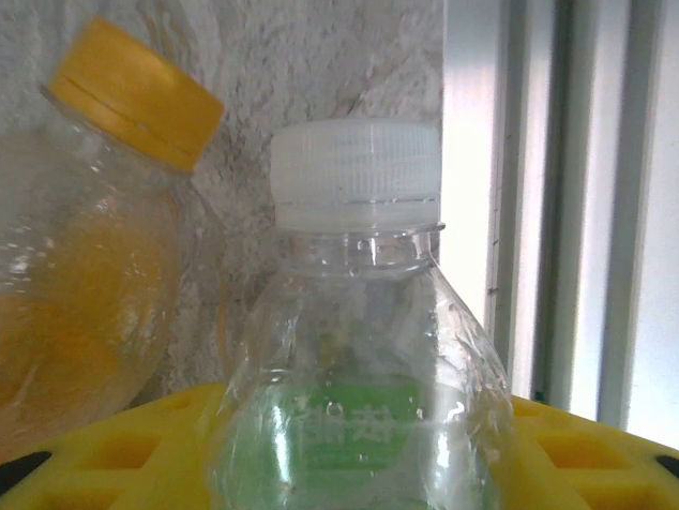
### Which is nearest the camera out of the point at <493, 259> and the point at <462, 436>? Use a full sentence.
In the depth comparison of the point at <493, 259> and the point at <462, 436>, the closer one is the point at <462, 436>.

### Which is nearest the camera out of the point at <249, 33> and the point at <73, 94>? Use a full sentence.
In the depth comparison of the point at <249, 33> and the point at <73, 94>, the closer one is the point at <73, 94>.

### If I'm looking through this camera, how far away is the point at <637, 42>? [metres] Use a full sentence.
The depth of the point at <637, 42> is 0.117 metres.

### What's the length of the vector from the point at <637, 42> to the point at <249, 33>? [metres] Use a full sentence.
The estimated distance from the point at <249, 33> to the point at <637, 42> is 0.110 metres.

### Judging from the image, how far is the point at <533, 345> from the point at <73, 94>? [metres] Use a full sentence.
The 3D distance between the point at <533, 345> and the point at <73, 94> comes to 0.133 metres.

